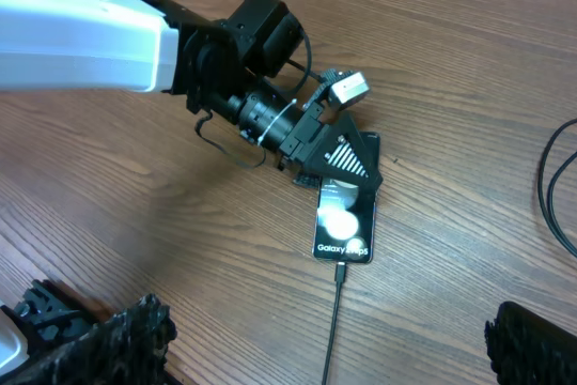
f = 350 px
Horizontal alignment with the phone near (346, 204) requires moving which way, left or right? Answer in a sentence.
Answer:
Relative to my fingers, the phone near (346, 204) is on my right.
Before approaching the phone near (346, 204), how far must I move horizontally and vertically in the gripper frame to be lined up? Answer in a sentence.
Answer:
The alignment correction needed for the phone near (346, 204) in the end effector's frame is 1.2 centimetres right and 12.3 centimetres down.
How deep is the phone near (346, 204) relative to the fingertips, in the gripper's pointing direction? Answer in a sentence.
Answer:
Moving straight along its axis, the tool tip reaches the level of the phone near (346, 204) after 31.3 centimetres.
